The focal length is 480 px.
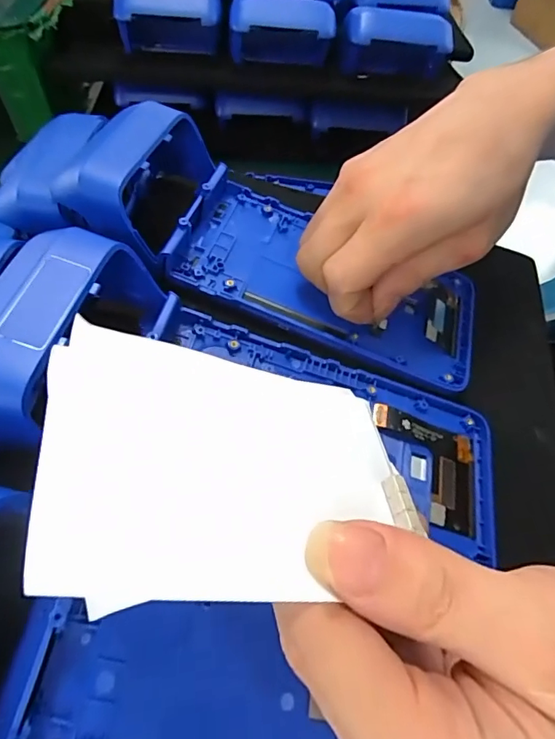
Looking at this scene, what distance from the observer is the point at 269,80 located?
35.7 cm

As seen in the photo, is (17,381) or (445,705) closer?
(445,705)

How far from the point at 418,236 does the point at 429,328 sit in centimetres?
6.8

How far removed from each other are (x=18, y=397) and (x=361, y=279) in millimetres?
143

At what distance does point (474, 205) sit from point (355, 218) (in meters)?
0.051

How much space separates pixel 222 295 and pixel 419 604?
158mm

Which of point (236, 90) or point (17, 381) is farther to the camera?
point (236, 90)

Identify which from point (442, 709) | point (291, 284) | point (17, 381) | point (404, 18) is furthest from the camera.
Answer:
point (404, 18)

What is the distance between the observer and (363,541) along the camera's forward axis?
13.7 centimetres

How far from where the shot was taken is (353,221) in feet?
0.705

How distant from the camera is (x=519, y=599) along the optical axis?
0.433ft

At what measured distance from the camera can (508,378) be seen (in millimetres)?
270

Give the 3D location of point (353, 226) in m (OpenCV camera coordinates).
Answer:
(0.035, -0.068, 0.216)

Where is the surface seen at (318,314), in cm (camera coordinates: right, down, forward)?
(2.1, -3.1, 25.2)

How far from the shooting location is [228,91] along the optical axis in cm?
35.5

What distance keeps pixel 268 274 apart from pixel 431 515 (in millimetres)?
137

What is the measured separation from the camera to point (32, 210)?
0.739 ft

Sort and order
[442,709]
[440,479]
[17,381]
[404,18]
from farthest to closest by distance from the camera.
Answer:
[404,18] → [440,479] → [17,381] → [442,709]

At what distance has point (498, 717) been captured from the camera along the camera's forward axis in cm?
12.6

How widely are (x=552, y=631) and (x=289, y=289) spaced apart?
17.5 centimetres

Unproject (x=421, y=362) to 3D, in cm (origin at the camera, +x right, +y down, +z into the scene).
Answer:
(7.4, -0.7, 25.3)

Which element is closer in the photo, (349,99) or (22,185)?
(22,185)

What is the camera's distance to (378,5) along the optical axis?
1.092ft
